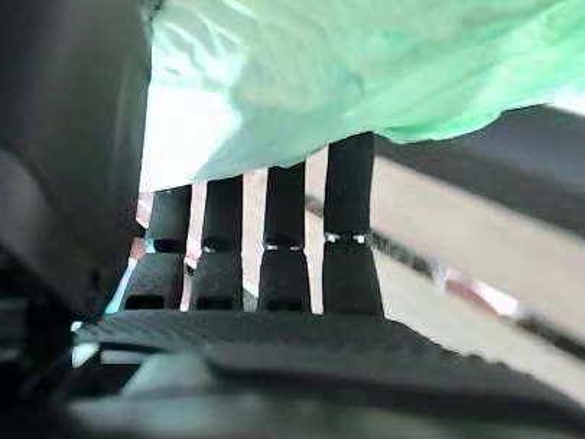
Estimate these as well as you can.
Camera distance of pixel x=474, y=175?
Answer: approx. 29 centimeters
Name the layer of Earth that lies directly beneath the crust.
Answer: The mantle
how far is it pixel x=474, y=175 to the point at x=393, y=25
Answer: approx. 21 centimeters
Kindly provide the distance between pixel x=504, y=266 and pixel x=487, y=277.
Answer: approx. 1 centimeter
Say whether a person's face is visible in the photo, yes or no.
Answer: No
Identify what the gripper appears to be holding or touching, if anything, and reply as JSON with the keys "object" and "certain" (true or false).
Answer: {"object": "pale green and white wrinkled object", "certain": false}
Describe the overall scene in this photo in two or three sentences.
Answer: A black robotic hand with four jointed fingers extends away from the camera, with another dark part close to the lens on the left. A pale green and white, wrinkled object fills much of the top of the view. The background is blurry, with light beige or pinkish surfaces and dark bands running diagonally.
Which is the far one, the point at x=393, y=25 or pixel x=545, y=301?
Answer: pixel x=545, y=301
